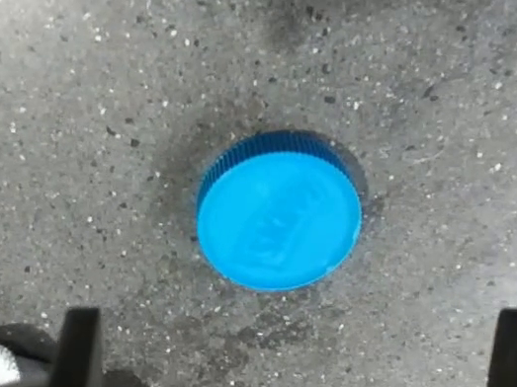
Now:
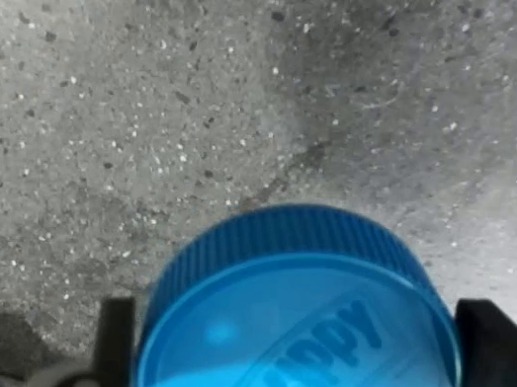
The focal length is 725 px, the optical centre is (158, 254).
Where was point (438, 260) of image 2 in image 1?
[500, 279]
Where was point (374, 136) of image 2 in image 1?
[427, 184]
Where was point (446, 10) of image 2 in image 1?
[478, 74]
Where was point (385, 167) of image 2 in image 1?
[440, 208]
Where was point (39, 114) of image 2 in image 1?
[130, 205]
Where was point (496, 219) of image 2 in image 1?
out of view
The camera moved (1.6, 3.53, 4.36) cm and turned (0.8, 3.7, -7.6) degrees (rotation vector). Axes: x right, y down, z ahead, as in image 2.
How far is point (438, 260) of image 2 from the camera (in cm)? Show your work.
Same point in image 1: (500, 279)
Lens distortion: small
Corrected for the turn = (500, 279) rotated by (-0.8, -3.7, 7.6) degrees = (438, 329)
Disparity in y = 329 − 260 = 69 px
Pixels from centre = 329 − 254 = 75 px
Depth = (focal length × move down − pixels from centre × move ahead) ÷ disparity = (725 × 3.53 − 75 × 4.36) ÷ 69 = (2559.25 − 327) ÷ 69 = 2232.25 ÷ 69 = 32.4 cm
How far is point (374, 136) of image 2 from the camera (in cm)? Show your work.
Same point in image 1: (427, 184)
Lens distortion: small
Corrected for the turn = (427, 184) rotated by (-0.8, -3.7, 7.6) degrees = (381, 228)
Disparity in y = 228 − 136 = 92 px
Pixels from centre = 228 − 254 = -26 px
Depth = (focal length × move down − pixels from centre × move ahead) ÷ disparity = (725 × 3.53 − (-26) × 4.36) ÷ 92 = (2559.25 − (-113.36)) ÷ 92 = 2672.61 ÷ 92 = 29.1 cm
